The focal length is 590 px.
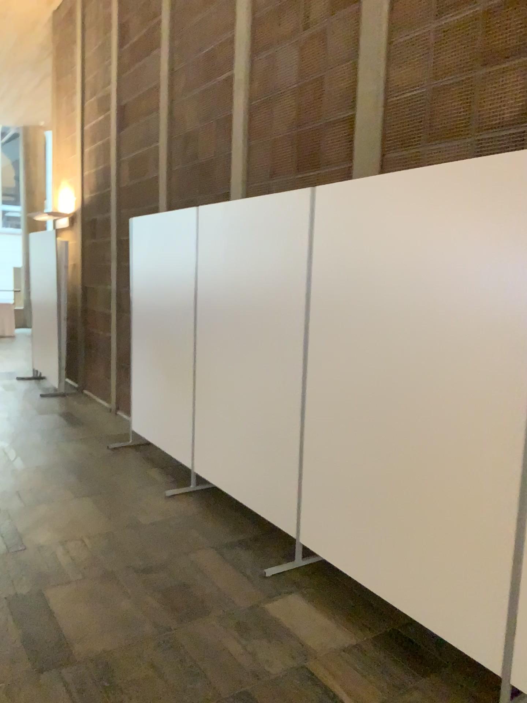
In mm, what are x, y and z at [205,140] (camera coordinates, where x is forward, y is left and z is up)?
(4293, 429, 1529)

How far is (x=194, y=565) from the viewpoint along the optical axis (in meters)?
3.00

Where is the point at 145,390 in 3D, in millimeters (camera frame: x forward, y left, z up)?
(4848, 983, -334)

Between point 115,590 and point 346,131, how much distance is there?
8.21 ft

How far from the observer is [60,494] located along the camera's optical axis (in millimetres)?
3883

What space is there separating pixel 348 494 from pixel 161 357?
220 cm

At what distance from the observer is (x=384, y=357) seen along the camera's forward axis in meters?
2.47

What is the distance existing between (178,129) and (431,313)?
123 inches

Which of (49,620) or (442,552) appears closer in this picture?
(442,552)

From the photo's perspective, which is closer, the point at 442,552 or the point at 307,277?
the point at 442,552

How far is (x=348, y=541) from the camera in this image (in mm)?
2721

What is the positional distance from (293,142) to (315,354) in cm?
130

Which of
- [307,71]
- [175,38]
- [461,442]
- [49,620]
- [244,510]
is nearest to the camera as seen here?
[461,442]

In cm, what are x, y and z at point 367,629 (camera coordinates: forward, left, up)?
(251, -44, -119)

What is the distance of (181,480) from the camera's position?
416cm

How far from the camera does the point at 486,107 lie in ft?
7.54

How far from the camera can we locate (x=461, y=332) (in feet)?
7.00

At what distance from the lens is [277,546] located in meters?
3.21

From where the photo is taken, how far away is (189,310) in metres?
4.00

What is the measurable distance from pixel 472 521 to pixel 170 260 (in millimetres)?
2879

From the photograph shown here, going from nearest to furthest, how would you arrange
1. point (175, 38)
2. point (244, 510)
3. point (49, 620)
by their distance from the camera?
point (49, 620) → point (244, 510) → point (175, 38)

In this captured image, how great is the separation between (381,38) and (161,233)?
2199 millimetres

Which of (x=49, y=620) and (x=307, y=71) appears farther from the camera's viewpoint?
(x=307, y=71)
